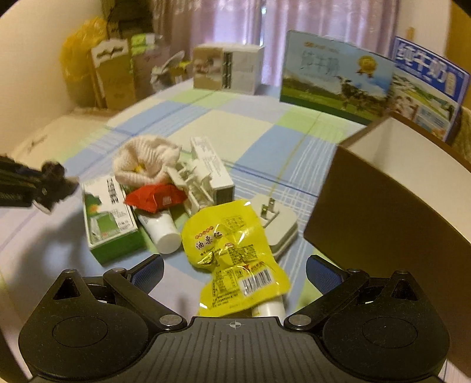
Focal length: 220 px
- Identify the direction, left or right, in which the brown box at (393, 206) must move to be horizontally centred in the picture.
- Left.
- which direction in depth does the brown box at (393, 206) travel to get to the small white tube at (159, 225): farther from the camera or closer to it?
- Farther.
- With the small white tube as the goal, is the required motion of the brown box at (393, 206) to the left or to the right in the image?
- Left.
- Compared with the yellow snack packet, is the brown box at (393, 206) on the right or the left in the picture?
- Right.
